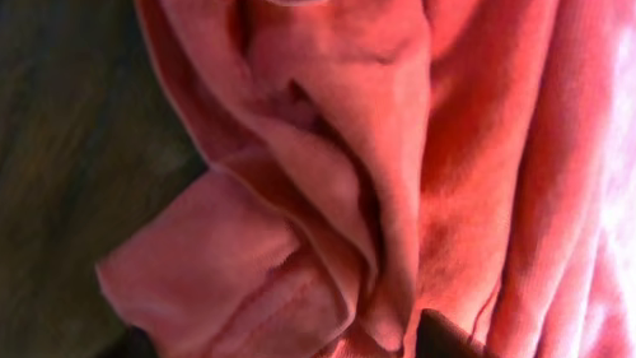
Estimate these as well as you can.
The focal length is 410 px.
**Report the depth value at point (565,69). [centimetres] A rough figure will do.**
Depth: 11 centimetres.

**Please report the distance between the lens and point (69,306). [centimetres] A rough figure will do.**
Roughly 8 centimetres.

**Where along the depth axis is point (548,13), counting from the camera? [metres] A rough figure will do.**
0.11 metres or so.

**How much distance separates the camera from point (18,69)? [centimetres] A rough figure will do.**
Somewhere near 7 centimetres.

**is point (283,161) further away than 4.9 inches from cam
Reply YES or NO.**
NO.

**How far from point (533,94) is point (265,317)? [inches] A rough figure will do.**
3 inches

